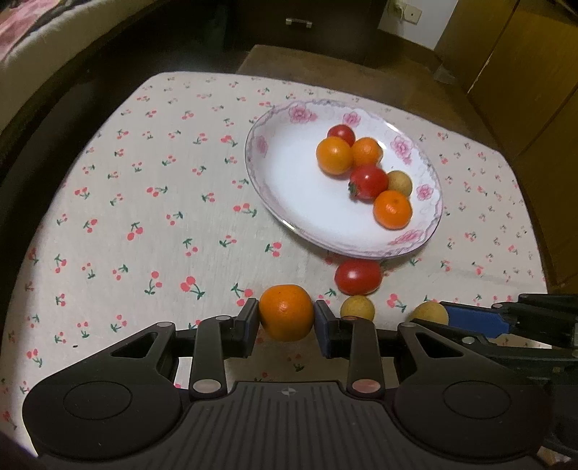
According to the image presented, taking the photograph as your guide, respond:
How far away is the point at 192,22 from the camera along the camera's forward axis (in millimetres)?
494

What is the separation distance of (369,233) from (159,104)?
28.1cm

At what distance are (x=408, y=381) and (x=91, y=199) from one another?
265mm

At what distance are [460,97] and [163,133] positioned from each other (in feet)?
3.961

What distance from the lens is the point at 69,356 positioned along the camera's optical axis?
140 millimetres

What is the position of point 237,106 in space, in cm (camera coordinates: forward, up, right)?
(28.5, 16.2, -5.9)

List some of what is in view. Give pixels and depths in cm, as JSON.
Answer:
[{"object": "small orange mandarin", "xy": [286, 312], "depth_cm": 14.1}, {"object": "cherry-print cloth", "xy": [137, 217], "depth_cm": 20.0}, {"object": "longan", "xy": [430, 313], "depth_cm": 15.3}, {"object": "floral white plate", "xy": [289, 203], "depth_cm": 22.0}, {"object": "red tomato", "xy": [358, 277], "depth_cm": 18.8}]

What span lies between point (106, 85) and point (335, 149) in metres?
0.326

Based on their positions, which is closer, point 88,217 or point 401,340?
point 401,340

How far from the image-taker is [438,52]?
973 millimetres

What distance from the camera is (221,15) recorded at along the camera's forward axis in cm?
63.8

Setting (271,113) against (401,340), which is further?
(271,113)

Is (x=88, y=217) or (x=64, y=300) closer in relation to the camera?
(x=64, y=300)

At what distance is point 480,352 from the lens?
99 millimetres

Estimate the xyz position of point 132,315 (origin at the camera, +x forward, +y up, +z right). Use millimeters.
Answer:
(167, -52, -113)

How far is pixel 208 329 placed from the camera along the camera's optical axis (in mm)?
95

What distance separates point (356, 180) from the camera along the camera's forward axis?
0.224 m

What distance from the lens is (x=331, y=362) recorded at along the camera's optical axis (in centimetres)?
17.9
